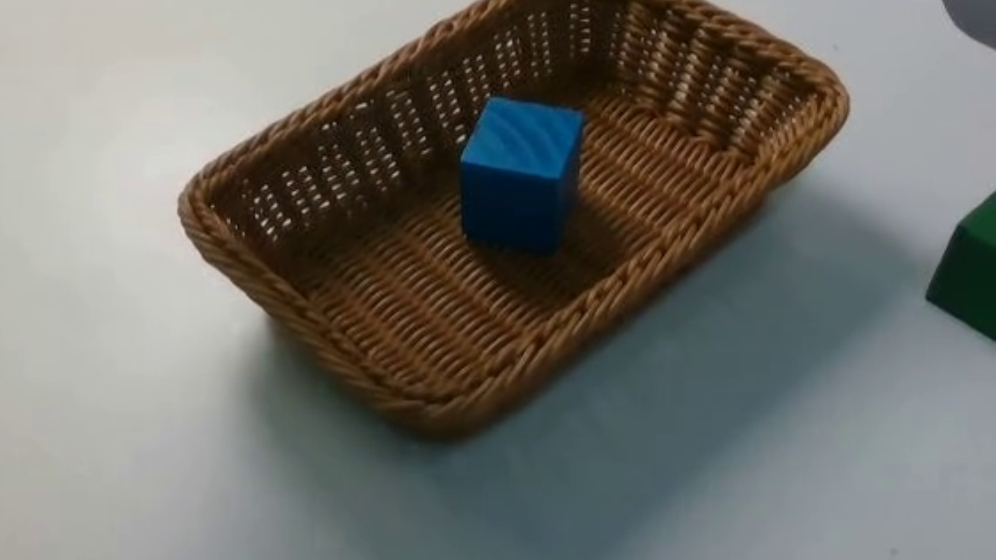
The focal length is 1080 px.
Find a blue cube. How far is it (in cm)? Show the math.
Location: (521, 155)
Endpoints: (507, 244), (531, 103)
Span in the image = √((531 − 507)² + (244 − 103)²) = 143 px
Actual span ≈ 7.0 cm
Depth = focal length × actual span / span in the image = 1080 × 7.0 / 143 = 52.9 cm
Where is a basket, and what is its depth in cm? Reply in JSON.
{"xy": [328, 217], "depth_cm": 57.0}
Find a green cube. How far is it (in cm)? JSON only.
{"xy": [963, 287], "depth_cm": 51.9}
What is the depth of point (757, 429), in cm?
49.7
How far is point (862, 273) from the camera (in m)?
0.55
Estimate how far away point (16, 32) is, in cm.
70.3
